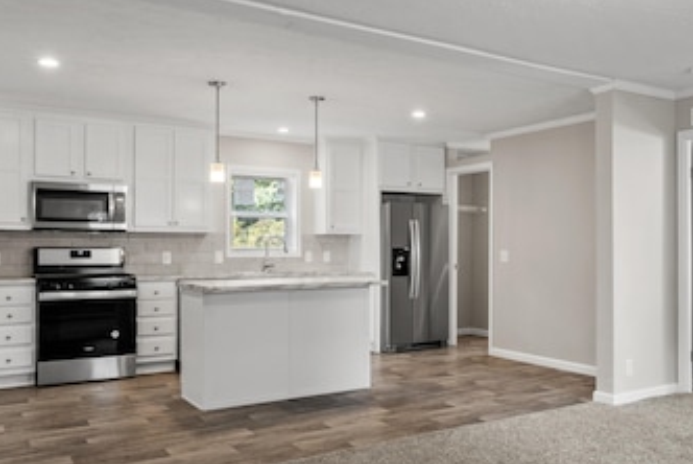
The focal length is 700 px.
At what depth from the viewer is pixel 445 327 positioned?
27.1 ft

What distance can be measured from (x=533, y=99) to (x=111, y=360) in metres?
4.36

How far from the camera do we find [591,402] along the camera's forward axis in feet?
16.6

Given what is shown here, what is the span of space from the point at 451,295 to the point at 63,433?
4.68 metres

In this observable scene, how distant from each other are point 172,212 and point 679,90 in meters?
4.81

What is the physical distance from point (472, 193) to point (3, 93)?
18.2 ft

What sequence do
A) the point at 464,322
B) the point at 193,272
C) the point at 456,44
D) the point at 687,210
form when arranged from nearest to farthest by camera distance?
the point at 456,44
the point at 687,210
the point at 193,272
the point at 464,322

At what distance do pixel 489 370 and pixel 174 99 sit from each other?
3688mm

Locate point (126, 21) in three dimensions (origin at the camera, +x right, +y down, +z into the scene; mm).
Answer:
(-1177, -1149, 4095)

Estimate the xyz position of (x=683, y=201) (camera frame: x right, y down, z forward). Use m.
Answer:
(2.68, -0.24, 5.26)

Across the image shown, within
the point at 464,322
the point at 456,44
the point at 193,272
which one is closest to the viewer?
the point at 456,44

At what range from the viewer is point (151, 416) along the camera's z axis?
5.14 meters

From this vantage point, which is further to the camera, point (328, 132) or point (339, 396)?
point (328, 132)

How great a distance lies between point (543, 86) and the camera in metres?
5.22

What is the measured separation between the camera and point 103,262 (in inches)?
277

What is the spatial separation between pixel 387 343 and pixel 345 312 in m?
2.53

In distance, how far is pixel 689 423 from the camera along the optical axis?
4368 millimetres

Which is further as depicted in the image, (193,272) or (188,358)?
(193,272)

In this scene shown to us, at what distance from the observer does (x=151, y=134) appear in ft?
23.4

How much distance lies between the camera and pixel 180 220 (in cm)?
725

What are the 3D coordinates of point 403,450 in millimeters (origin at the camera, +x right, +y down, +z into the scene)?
(344, 1264, 4057)

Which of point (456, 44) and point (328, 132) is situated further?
point (328, 132)

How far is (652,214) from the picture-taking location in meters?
5.20
